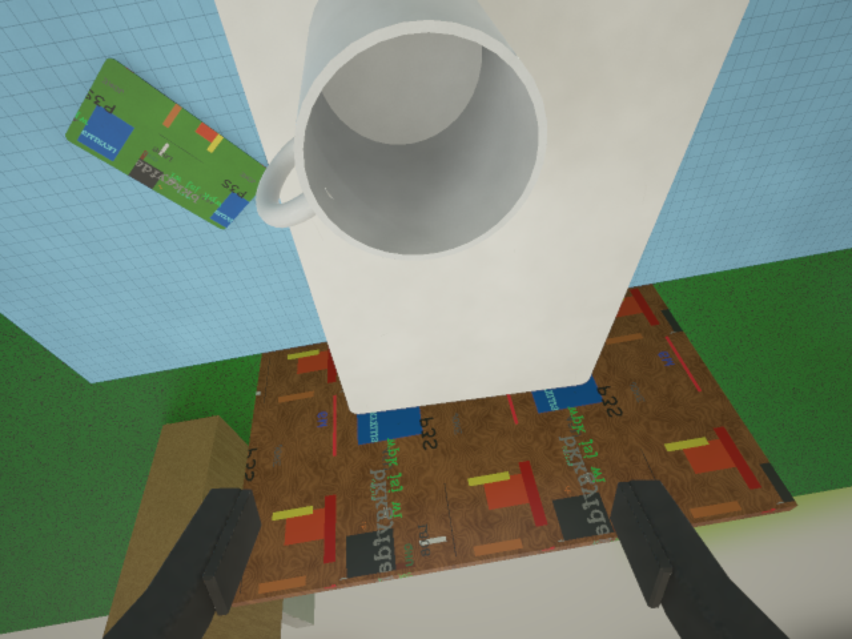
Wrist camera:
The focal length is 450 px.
Euclidean distance to the card seen at (x=164, y=147) from fingertips: 23.5 cm
point (x=724, y=222) along-axis offset from the jaw tips: 25.8 cm
point (x=280, y=113) lateral offset from the gripper axis: left 7.7 cm
L/R offset from the jaws to point (x=714, y=5): right 14.0 cm
point (x=724, y=222) sideways distance from gripper: right 22.0 cm
axial distance tip to point (x=714, y=5): 19.5 cm
wrist image vertical delta from the tool axis to point (x=280, y=113): up 7.0 cm
wrist frame vert delta from the tool axis to point (x=714, y=5): up 11.8 cm
